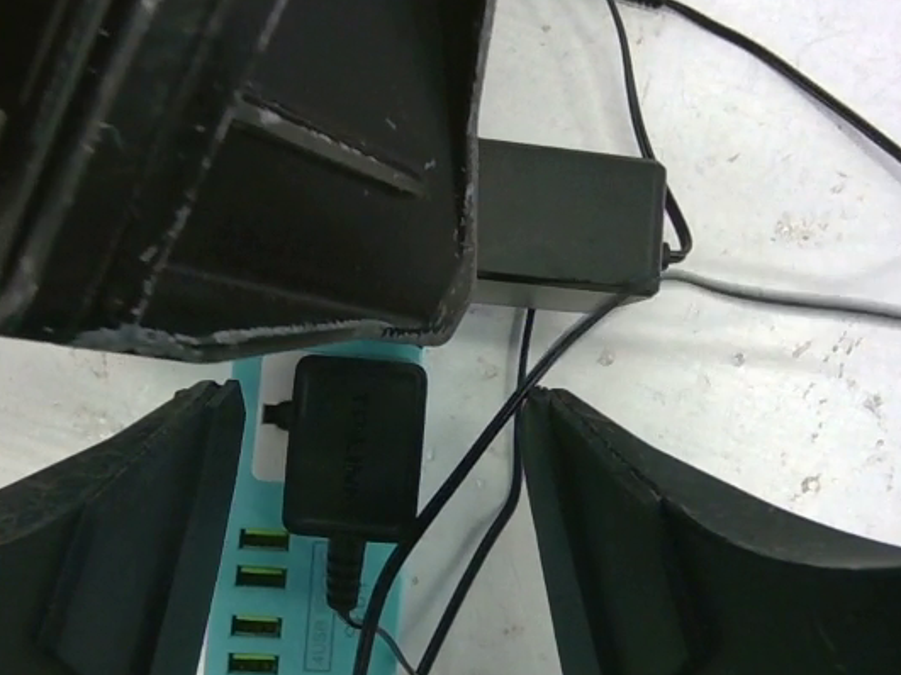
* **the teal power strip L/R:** Left
